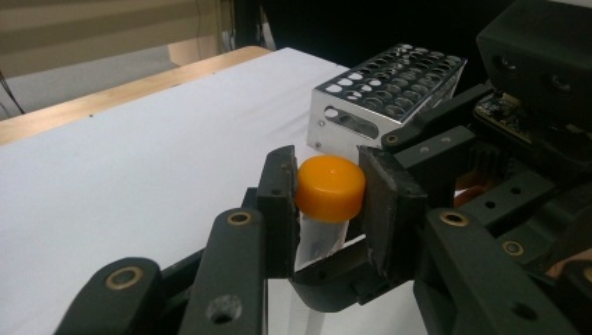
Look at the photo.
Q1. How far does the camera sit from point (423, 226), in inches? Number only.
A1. 2.9

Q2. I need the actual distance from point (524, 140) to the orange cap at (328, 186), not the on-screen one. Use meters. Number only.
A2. 0.075

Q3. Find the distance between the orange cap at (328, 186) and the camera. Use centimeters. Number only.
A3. 9.6

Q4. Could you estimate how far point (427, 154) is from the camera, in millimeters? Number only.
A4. 129

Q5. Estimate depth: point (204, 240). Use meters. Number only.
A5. 0.254

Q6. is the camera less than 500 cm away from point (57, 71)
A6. yes

